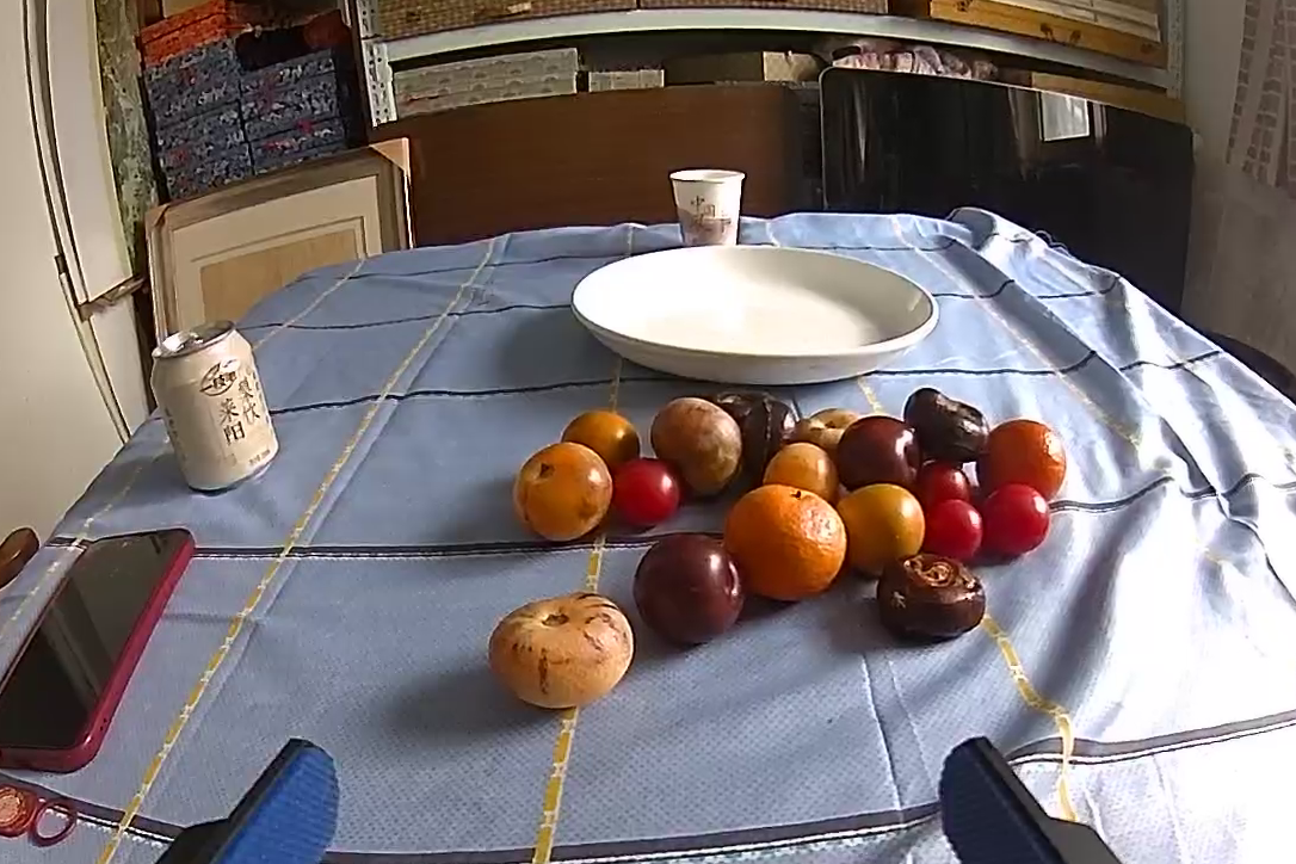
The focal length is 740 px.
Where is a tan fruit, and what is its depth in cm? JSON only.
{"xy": [559, 653], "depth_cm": 22.4}
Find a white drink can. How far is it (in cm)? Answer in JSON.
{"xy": [207, 383], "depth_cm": 34.7}
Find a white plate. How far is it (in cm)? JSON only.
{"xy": [710, 314], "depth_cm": 53.5}
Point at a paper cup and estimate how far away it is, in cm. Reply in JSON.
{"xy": [704, 195], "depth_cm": 64.4}
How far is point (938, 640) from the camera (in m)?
0.252
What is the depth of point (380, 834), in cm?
20.0
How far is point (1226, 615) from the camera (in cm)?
24.4
